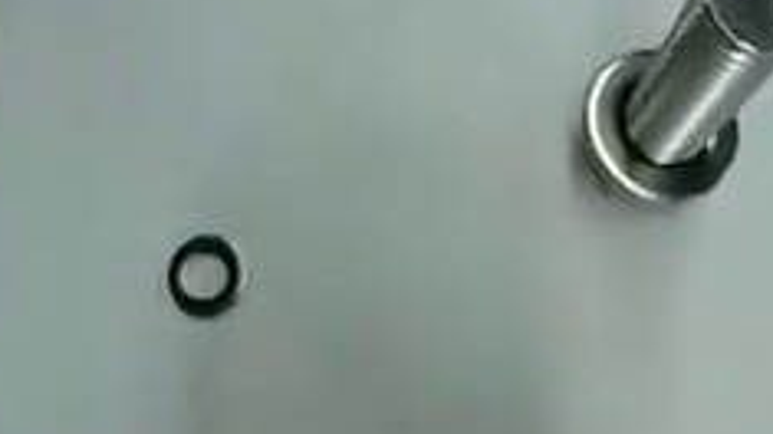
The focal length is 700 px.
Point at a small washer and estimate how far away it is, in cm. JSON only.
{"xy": [208, 244], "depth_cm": 15.5}
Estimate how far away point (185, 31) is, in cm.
17.0
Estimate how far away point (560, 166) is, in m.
0.162
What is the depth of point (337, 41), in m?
0.169
